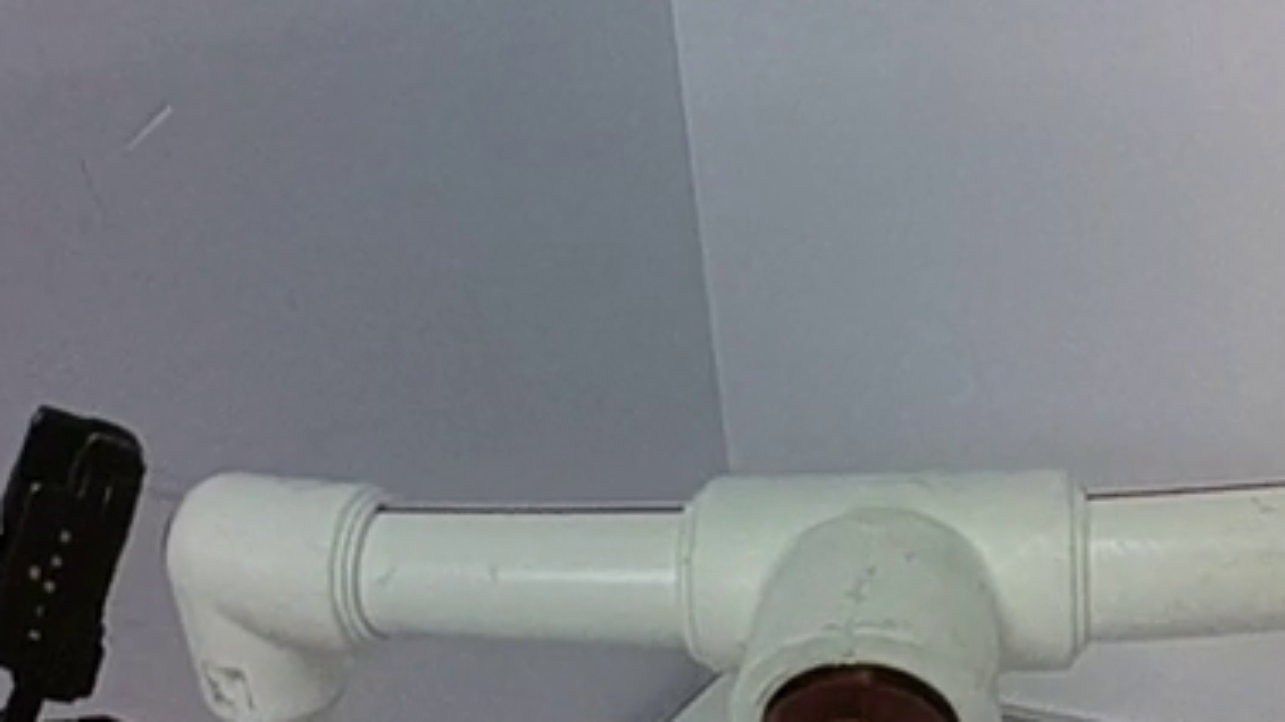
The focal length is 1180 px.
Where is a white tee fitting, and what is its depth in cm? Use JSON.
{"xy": [942, 580], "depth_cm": 16.2}
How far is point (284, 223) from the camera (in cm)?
51.4
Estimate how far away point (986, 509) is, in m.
0.177
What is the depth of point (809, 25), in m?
0.699
